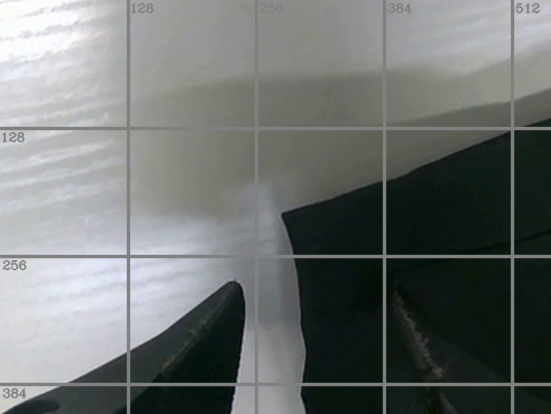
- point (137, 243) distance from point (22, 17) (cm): 6.0
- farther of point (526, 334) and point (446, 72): point (526, 334)
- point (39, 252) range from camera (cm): 16.4
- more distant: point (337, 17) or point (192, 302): point (192, 302)
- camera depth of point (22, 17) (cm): 14.0
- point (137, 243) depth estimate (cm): 16.6
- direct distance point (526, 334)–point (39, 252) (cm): 14.2
